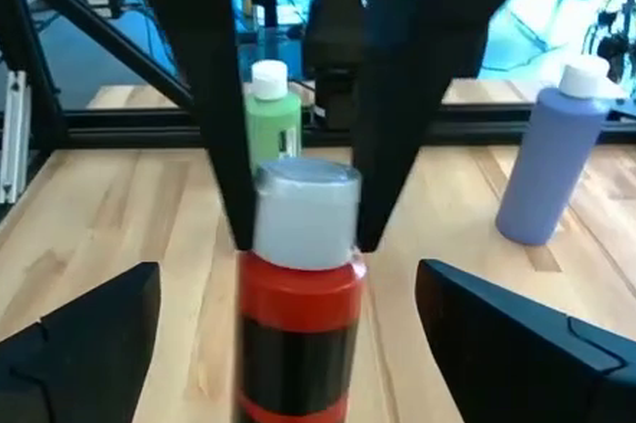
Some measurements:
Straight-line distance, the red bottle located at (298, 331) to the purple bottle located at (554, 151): 35.4 centimetres.
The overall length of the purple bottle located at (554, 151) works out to 16.4 centimetres.
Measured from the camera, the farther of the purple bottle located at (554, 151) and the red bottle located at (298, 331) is the purple bottle.
